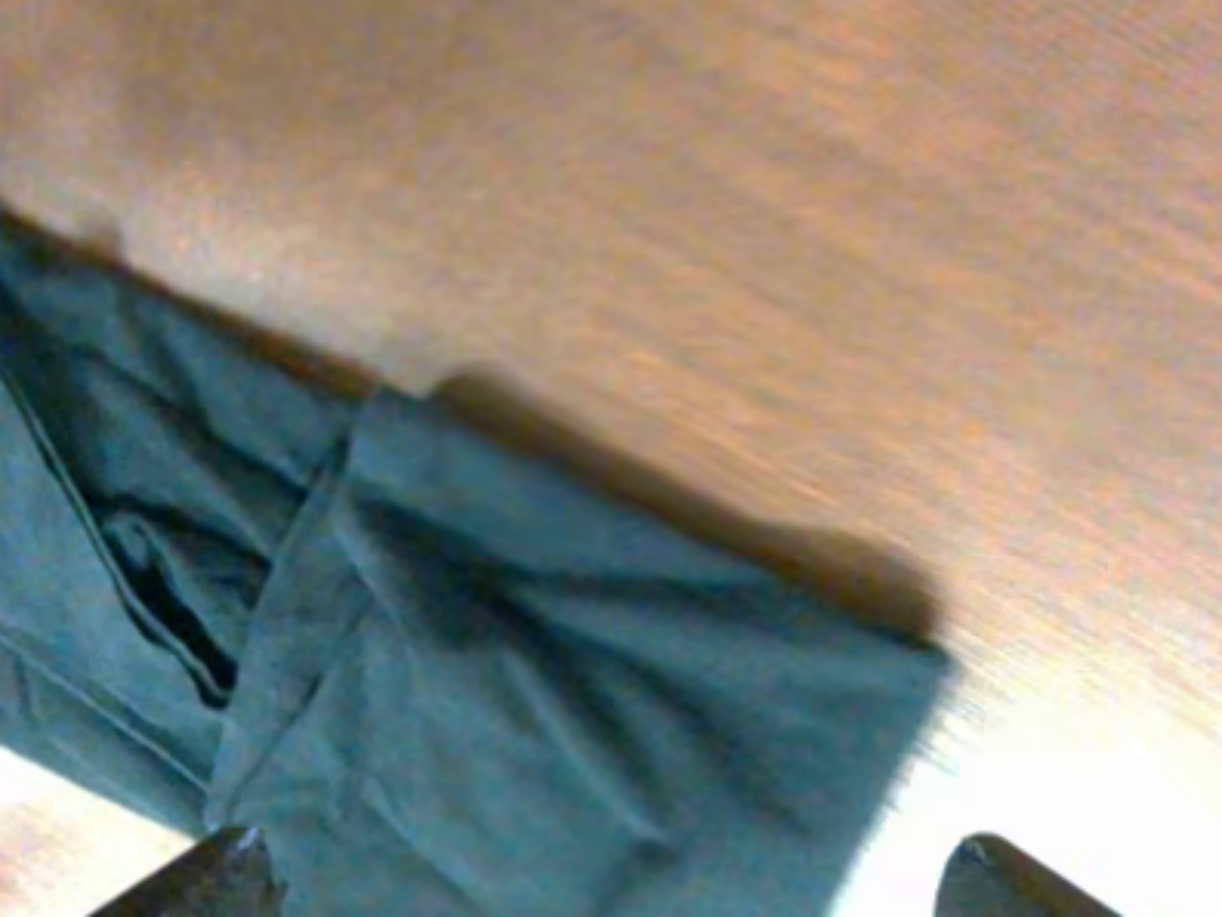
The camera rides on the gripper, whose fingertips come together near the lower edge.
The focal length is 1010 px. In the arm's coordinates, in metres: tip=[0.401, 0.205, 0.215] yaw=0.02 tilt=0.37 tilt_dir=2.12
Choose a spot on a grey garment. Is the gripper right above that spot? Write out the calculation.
Grey garment: at (288, 612)
Going straight down, the gripper lands at: (746, 554)
Error right in the image ≈ -0.144 m
Error up in the image ≈ -0.022 m
Image right, in the arm's axes = (cos(yaw), sin(yaw)) = (cos(0.02), sin(0.02)) = (1.000, 0.020)
Image up, in the arm's axes = (-sin(yaw), cos(yaw)) = (-0.020, 1.000)
Move = error right × image right + error up × image up = -0.144 × (1.000, 0.020) + (-0.022) × (-0.020, 1.000) = (-0.144, -0.025) m
Target = tip + move = (0.401, 0.205) + (-0.144, -0.025) = (0.257, 0.180) m
Distance to move = √((-0.144)² + (-0.025)²) = 0.146 m
Lined up (within 0.02 m)? 0.146 ≥ 0.02, so no
